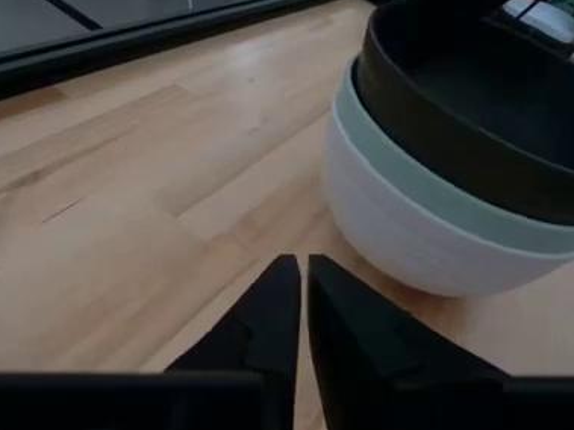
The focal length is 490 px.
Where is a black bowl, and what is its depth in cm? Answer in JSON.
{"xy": [527, 133], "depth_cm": 28.5}
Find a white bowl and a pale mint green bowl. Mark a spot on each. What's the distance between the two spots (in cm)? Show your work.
White bowl: pixel (436, 258), depth: about 21.4 cm
Pale mint green bowl: pixel (514, 230), depth: about 19.4 cm
Offset across the image: about 2.7 cm
Depth offset = 21.4 - 19.4 = 2.0 cm
Distance = sqrt(offset across the image^2 + depth offset^2) = sqrt(2.7^2 + 2.0^2) = 3.4 cm
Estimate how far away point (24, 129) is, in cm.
27.7
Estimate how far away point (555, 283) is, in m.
0.324
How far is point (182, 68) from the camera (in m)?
0.378
